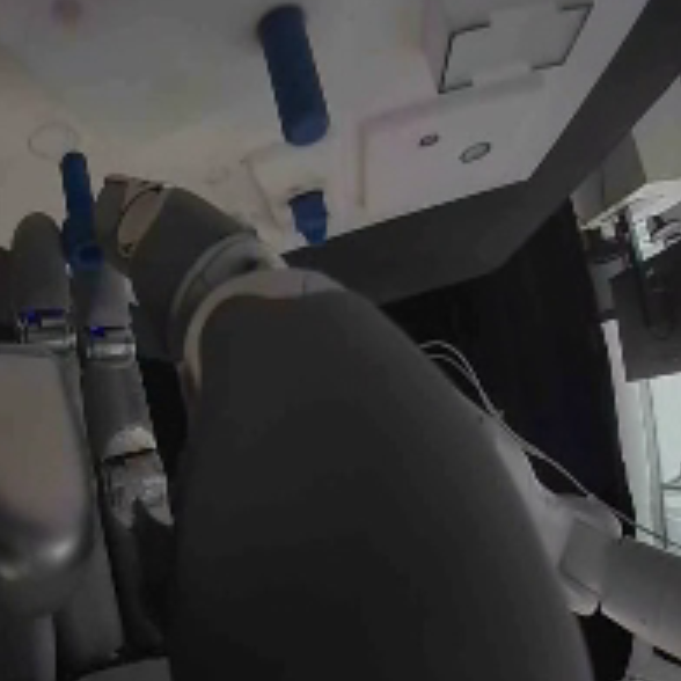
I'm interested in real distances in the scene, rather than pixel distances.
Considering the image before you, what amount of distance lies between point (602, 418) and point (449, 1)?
61.55 inches

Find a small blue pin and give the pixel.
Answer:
(78,206)

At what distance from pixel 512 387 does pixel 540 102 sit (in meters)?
1.237

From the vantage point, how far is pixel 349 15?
0.570 ft

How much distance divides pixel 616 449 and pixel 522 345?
43.9 cm

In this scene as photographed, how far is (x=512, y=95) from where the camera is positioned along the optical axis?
0.840 feet

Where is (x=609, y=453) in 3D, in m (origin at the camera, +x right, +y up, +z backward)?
(0.908, -0.275, -1.451)

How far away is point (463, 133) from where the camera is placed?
0.284 m

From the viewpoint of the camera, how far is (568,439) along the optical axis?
4.722ft

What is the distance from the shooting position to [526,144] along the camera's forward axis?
0.344 metres

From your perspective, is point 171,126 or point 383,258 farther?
point 383,258

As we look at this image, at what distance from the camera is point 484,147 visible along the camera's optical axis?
310mm

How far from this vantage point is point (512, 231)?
0.597 metres

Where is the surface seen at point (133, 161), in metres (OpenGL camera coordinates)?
(-0.099, 0.074, -0.209)

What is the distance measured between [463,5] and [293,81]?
0.255 feet

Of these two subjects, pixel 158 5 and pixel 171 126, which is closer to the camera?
pixel 158 5

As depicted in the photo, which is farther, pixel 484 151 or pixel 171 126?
pixel 484 151

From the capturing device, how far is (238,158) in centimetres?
24.4
